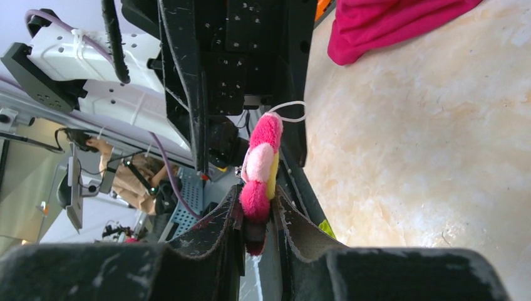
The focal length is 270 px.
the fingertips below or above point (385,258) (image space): Above
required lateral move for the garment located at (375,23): Right
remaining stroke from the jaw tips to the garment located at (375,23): 0.267 m
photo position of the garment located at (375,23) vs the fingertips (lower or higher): Higher
